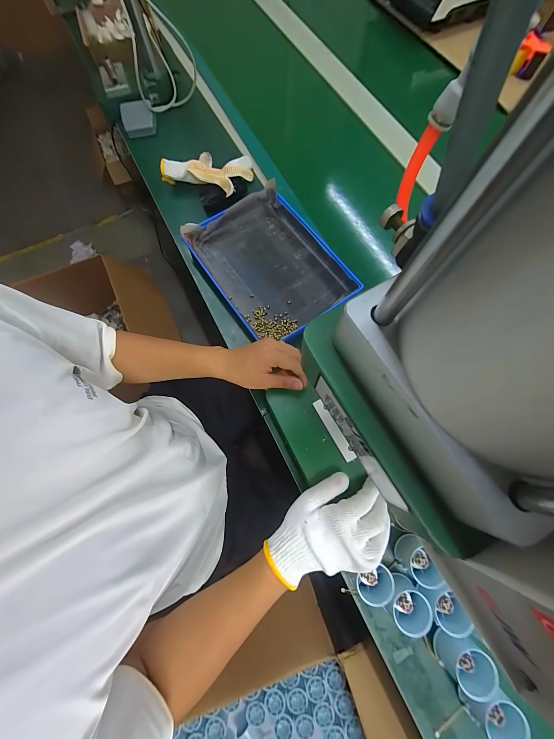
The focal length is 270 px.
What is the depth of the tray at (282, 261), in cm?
55.3
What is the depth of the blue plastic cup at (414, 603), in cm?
38.2
